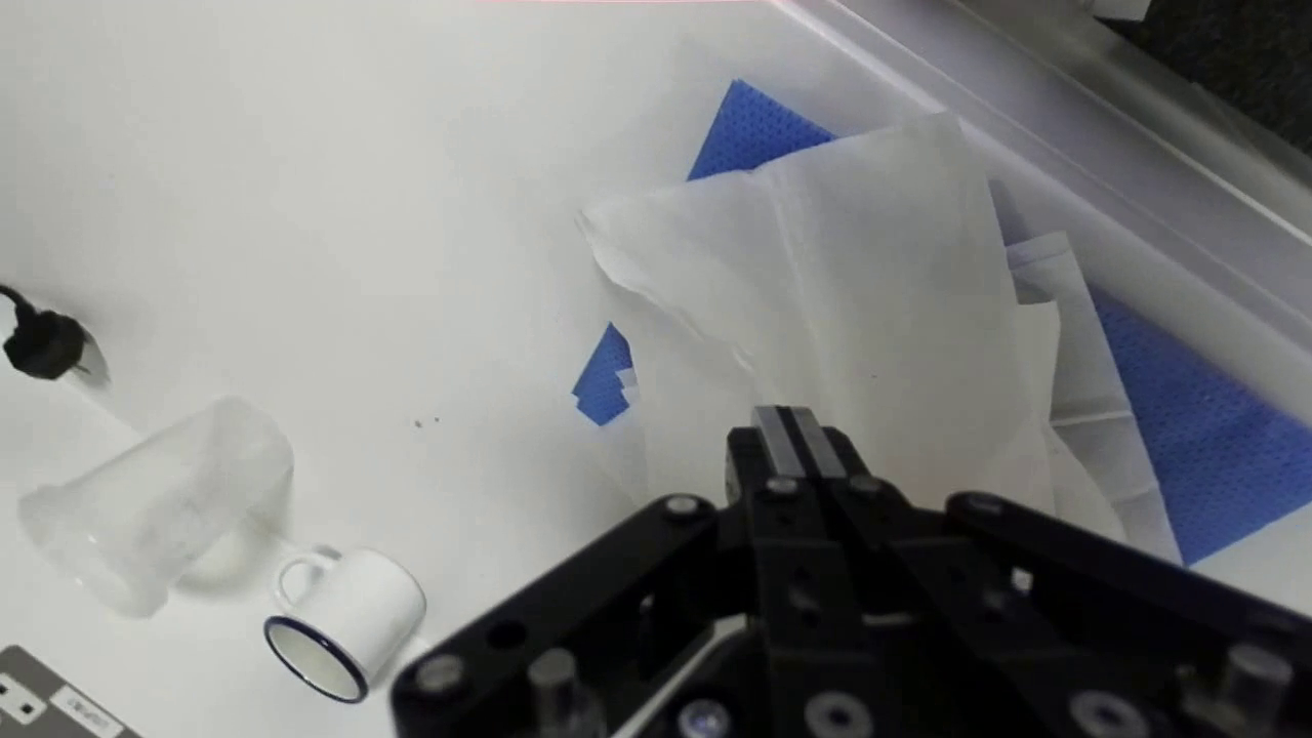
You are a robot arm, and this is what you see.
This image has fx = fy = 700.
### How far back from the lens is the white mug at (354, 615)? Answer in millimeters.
The white mug at (354, 615) is at a depth of 513 millimeters.

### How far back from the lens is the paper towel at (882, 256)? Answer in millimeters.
The paper towel at (882, 256) is at a depth of 256 millimeters.

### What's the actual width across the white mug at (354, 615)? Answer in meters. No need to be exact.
The span of the white mug at (354, 615) from edge to edge is 0.11 meters.

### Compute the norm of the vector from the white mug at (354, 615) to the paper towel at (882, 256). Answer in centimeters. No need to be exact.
The 3D distance between the white mug at (354, 615) and the paper towel at (882, 256) comes to 45 centimeters.

